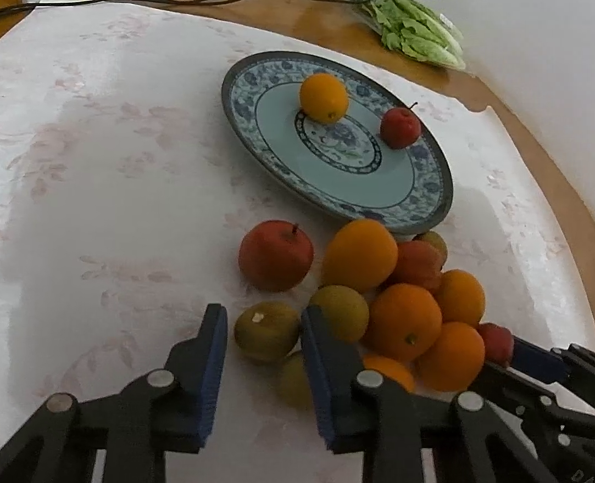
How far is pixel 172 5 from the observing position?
0.933ft

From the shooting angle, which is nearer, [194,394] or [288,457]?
[194,394]

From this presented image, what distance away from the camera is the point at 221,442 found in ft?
0.355

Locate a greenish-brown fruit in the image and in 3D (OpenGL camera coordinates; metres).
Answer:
(266, 330), at (-0.011, -0.032, -0.119)

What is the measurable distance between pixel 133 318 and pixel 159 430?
6.7 centimetres

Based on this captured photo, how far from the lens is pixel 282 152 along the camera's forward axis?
194 millimetres

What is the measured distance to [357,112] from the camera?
257 millimetres

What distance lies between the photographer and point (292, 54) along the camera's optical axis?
245 mm

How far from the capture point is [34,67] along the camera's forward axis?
0.163 m

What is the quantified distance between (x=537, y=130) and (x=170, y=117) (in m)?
0.701

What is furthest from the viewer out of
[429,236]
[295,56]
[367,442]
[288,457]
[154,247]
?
[295,56]

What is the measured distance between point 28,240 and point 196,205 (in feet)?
0.274

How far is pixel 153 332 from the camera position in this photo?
12.0cm

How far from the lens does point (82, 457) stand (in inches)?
2.15

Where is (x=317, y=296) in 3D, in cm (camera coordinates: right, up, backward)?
(0.9, -2.3, -13.9)

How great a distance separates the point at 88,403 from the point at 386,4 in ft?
1.867

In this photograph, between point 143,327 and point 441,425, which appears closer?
point 441,425

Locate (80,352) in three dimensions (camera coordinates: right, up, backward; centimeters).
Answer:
(-8.0, -4.3, -10.3)
